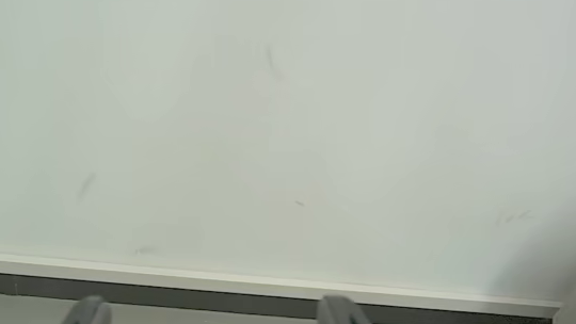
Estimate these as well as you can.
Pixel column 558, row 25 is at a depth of 64.6 cm.
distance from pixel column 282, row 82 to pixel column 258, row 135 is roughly 6.7 cm
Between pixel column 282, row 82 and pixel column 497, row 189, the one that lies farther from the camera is pixel column 497, row 189.
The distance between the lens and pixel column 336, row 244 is 73.8 cm.
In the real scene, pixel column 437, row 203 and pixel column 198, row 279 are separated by 33.7 cm, point to point.
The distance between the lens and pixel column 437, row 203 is 72.9 cm.
